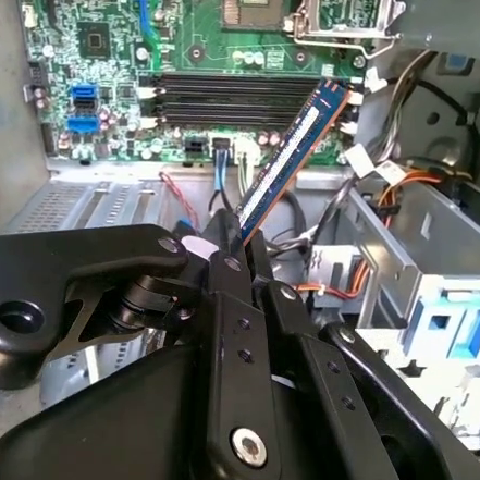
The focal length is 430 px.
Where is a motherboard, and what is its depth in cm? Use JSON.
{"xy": [168, 77], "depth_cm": 30.8}
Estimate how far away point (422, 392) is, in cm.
27.5
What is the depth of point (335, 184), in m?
0.360
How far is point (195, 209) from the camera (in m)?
0.373
